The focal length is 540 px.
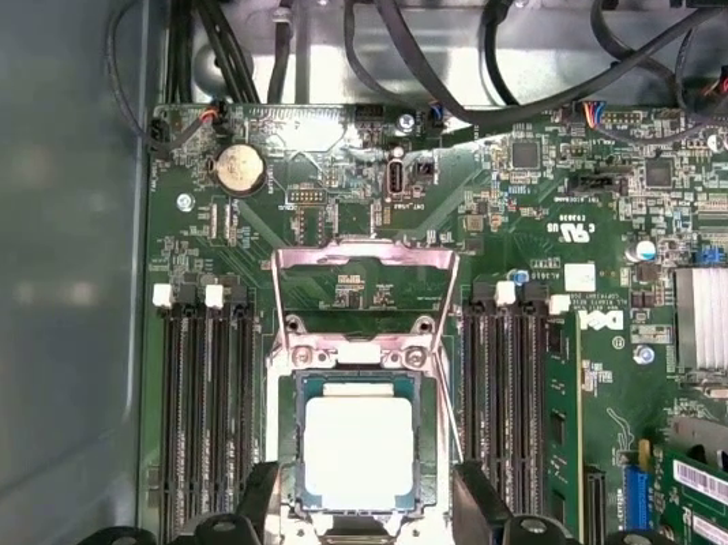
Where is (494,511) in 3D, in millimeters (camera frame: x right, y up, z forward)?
(27, -51, 116)

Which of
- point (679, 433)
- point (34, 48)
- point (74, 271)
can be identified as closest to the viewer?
point (34, 48)

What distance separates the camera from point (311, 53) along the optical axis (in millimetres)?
250

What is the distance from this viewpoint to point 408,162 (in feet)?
0.770

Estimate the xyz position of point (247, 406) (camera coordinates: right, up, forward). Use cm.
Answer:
(-4.8, -5.6, 22.3)

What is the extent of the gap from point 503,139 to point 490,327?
0.082 meters

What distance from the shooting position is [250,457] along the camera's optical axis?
0.222 m

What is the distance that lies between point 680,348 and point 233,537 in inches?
8.20

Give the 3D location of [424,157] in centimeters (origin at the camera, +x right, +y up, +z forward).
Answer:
(2.6, 5.0, 23.5)

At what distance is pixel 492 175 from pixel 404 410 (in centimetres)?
10.7

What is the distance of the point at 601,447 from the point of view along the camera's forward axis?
0.232 metres

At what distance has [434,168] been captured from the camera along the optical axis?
0.755 ft

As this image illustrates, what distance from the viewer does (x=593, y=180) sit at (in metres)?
0.230

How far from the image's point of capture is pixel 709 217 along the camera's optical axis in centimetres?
24.0

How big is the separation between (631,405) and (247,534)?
0.623ft

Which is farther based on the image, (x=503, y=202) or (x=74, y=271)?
(x=503, y=202)

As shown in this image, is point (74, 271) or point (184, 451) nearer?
point (74, 271)

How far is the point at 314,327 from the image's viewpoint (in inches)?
9.01

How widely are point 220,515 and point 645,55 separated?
0.232m

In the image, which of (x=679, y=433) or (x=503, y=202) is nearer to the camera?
(x=679, y=433)

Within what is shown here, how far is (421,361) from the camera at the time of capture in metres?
0.225

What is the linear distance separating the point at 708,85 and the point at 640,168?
0.054 m

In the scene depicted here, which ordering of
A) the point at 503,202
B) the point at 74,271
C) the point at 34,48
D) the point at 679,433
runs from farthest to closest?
the point at 503,202 > the point at 679,433 > the point at 74,271 > the point at 34,48
